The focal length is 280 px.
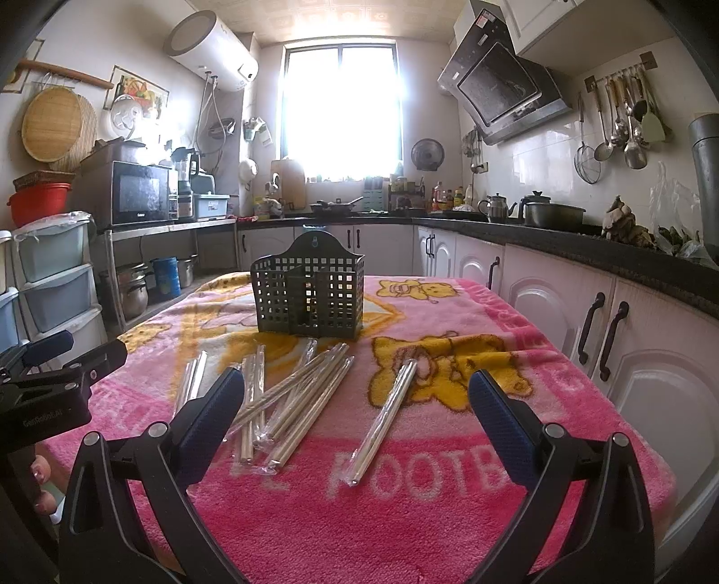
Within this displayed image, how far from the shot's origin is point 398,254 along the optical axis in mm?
1869

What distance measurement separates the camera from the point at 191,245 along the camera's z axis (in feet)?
5.850

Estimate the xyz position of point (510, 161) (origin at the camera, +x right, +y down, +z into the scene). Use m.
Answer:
(0.952, -0.835, 1.368)

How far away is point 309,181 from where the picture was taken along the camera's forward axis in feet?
7.499

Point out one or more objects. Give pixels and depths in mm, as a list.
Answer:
- kitchen counter (584, 245): 340 mm

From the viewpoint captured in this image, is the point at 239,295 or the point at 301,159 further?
the point at 301,159

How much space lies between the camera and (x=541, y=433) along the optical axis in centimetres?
6.1

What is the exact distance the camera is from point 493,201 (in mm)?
1123

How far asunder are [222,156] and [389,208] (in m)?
1.495

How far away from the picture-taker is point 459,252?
1.001 m

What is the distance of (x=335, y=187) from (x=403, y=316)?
205.4cm

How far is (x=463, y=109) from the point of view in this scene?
6.292 ft

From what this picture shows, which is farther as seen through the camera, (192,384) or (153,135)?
(153,135)

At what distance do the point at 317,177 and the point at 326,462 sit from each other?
2.426m

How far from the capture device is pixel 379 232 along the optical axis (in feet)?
6.006

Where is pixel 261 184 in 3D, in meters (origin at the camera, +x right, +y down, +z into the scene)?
(-0.853, -0.992, 2.215)

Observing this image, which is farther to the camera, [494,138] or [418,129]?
[418,129]

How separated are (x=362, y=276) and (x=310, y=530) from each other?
36.3 cm
